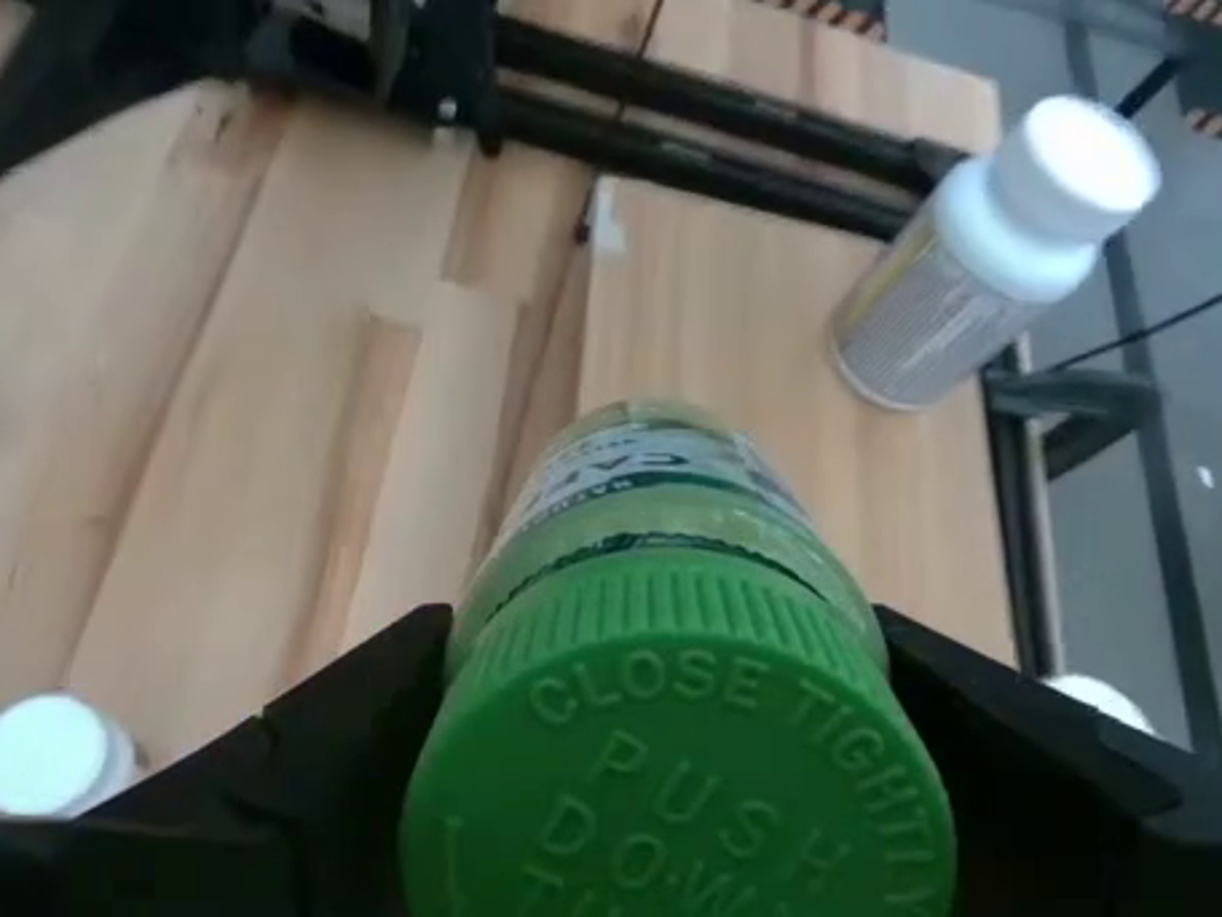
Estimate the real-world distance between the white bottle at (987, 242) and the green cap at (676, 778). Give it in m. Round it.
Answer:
0.31 metres
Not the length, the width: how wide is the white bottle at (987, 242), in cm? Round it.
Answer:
6 centimetres
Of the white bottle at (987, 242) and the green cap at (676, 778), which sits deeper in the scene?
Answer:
the white bottle
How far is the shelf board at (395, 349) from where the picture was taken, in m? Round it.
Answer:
0.41 metres
